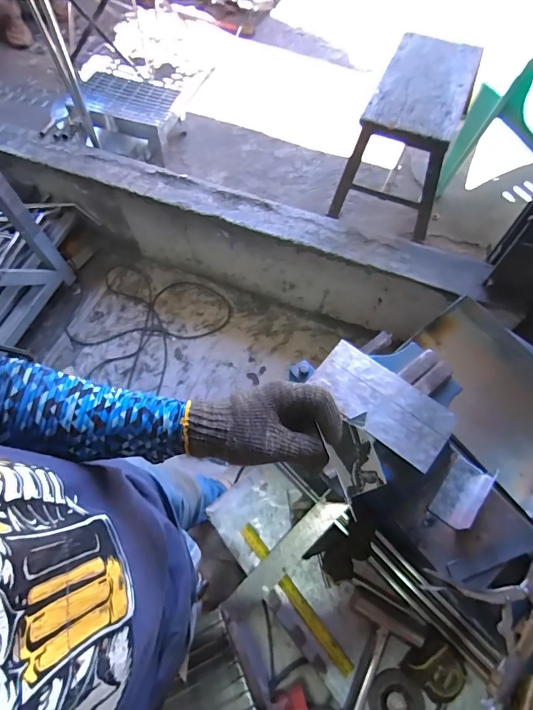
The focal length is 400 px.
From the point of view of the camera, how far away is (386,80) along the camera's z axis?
43.48 inches

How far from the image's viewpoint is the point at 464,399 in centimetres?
90.4

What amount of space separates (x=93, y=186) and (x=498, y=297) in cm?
135.9

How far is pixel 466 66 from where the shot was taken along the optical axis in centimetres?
115.1

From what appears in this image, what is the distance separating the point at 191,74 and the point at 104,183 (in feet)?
2.600

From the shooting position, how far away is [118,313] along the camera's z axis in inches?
61.42

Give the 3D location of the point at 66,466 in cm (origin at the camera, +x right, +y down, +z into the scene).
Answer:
(-17.2, 9.5, 34.7)

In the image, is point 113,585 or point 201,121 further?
point 201,121

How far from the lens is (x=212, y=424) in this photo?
37.9 cm

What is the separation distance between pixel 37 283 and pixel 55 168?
403 mm

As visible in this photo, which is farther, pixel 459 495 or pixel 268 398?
pixel 459 495

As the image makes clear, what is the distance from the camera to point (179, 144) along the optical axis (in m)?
1.587

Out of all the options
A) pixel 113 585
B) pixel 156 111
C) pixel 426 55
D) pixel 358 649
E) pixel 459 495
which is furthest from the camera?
pixel 156 111

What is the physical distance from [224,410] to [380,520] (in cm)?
46.7

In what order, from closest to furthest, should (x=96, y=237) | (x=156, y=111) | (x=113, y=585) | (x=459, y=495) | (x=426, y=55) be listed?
1. (x=113, y=585)
2. (x=459, y=495)
3. (x=426, y=55)
4. (x=156, y=111)
5. (x=96, y=237)

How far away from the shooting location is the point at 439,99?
42.29 inches

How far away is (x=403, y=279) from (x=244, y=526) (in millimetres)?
831

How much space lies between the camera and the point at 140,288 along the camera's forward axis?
1.631 meters

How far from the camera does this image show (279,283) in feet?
4.771

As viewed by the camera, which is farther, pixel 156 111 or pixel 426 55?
pixel 156 111

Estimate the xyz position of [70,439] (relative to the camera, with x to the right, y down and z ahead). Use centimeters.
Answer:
(-17.5, 7.6, 36.1)

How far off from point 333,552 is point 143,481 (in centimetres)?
38.8

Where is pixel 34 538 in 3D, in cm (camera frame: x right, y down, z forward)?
(-15.2, 12.0, 26.4)
